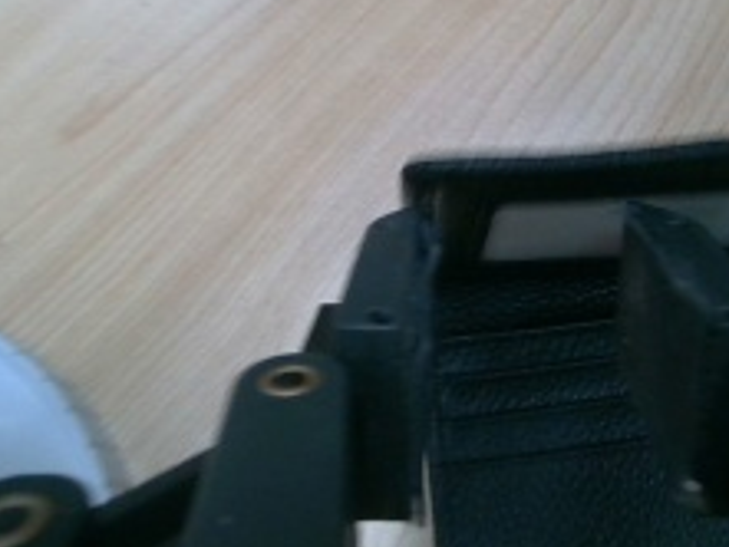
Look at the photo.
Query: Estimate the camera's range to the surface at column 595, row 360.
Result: Roughly 17.5cm.
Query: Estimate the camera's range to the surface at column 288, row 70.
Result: Roughly 22.2cm.
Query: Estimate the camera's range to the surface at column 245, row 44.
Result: Roughly 22.7cm.
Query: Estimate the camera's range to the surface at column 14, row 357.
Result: Roughly 18.0cm.
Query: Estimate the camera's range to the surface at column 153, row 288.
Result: Roughly 19.9cm.
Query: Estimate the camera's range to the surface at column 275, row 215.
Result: Roughly 20.4cm.
